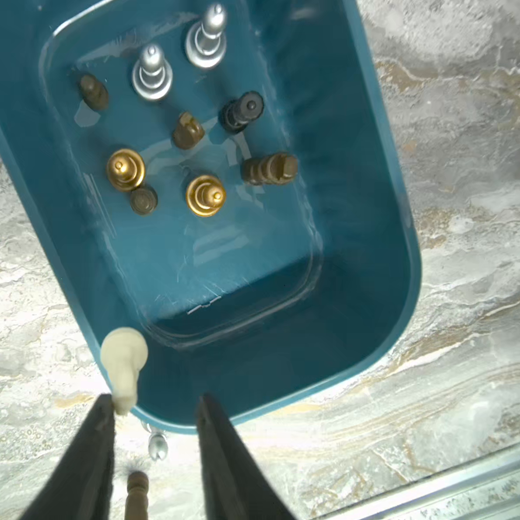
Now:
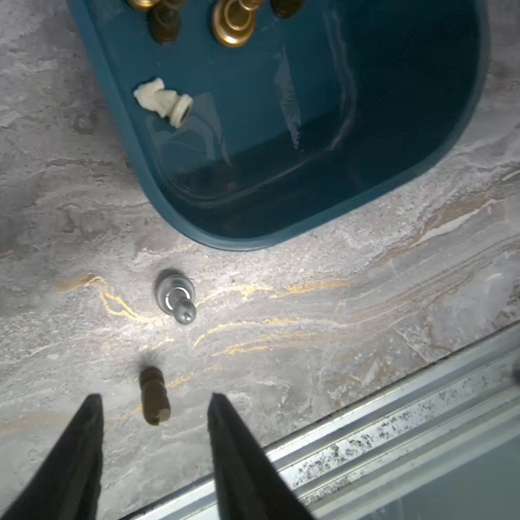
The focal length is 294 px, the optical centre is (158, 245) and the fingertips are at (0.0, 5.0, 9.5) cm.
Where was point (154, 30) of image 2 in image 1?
[135, 207]
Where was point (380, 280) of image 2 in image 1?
[355, 405]
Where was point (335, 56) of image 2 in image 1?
[305, 214]
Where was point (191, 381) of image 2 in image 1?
[173, 484]
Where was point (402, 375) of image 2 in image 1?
[381, 491]
